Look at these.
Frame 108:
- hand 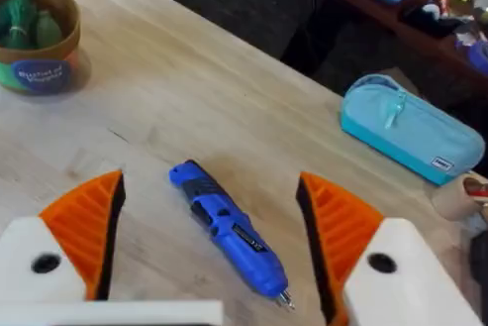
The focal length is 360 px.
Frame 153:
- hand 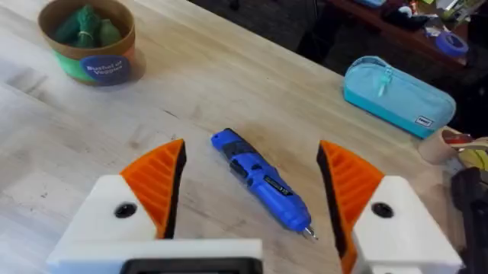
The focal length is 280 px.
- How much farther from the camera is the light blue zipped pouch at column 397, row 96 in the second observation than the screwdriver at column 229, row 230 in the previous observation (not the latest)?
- 14.1 centimetres.
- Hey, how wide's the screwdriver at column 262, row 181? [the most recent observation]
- Around 5.0 centimetres.
